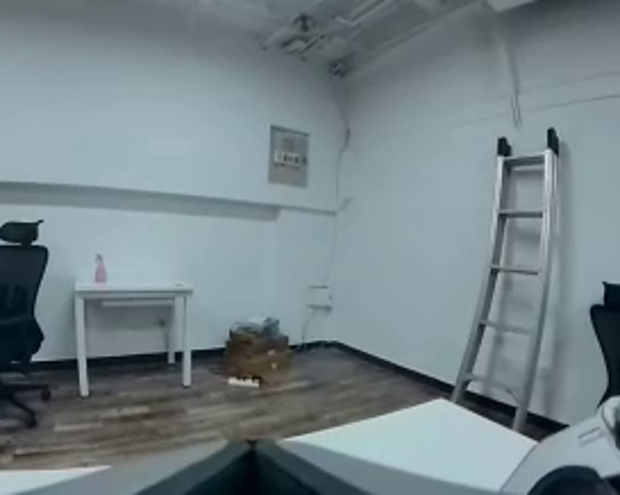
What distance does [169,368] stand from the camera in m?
2.287

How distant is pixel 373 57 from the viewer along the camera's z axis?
2975mm

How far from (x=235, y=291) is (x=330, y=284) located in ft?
3.261

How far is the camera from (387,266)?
283.6 centimetres

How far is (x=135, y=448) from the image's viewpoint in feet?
4.347

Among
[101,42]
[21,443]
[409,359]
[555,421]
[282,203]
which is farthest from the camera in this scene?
[282,203]

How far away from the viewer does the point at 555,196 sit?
180.8cm

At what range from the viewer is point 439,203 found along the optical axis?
2.514 meters

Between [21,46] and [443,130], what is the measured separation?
9.904ft

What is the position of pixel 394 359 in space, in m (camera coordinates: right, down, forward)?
(0.706, 0.908, 2.731)

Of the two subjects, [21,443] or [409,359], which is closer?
[21,443]

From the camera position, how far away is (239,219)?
2743 millimetres

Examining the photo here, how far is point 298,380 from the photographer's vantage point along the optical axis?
2.409 meters

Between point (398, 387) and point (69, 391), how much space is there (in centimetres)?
229.6

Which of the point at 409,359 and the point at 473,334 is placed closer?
the point at 473,334

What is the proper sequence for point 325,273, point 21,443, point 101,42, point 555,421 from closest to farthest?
point 21,443, point 555,421, point 101,42, point 325,273

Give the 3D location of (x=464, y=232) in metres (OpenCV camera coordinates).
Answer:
(1.073, -0.111, 2.355)

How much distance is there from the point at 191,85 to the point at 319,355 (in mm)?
2505

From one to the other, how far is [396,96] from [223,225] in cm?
180.4

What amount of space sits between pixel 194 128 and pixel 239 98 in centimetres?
48.1

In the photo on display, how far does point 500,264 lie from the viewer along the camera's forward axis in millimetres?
2135

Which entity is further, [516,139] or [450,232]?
[450,232]

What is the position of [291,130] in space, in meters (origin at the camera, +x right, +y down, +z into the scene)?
(-0.142, -1.029, 2.963)
